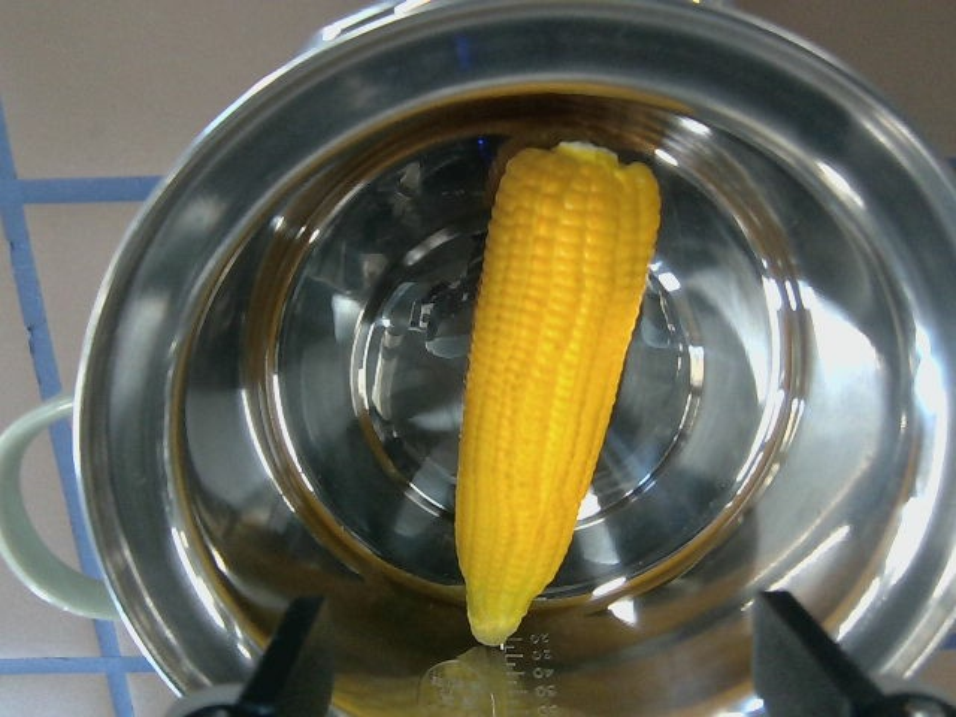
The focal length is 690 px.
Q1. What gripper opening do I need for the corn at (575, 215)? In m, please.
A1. 0.048 meters

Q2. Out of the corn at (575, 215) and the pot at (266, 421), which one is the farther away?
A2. the pot

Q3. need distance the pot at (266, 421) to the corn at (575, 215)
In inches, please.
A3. 4.9 inches

